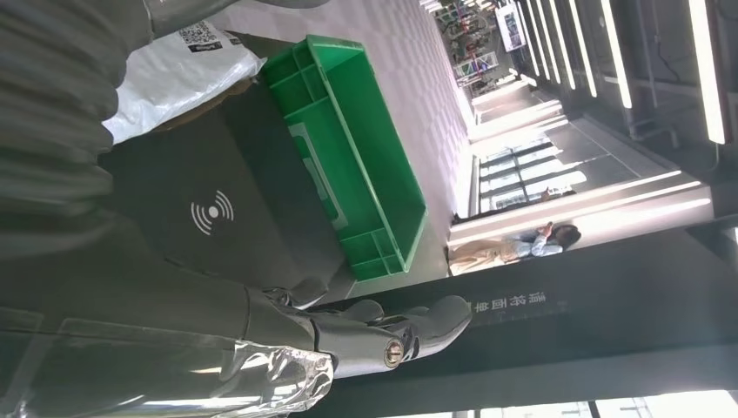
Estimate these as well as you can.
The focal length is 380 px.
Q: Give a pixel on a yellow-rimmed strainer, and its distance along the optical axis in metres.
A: not in this picture
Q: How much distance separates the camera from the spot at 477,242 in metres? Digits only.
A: 3.702
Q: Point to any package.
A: 177,74
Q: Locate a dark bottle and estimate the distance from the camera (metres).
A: not found
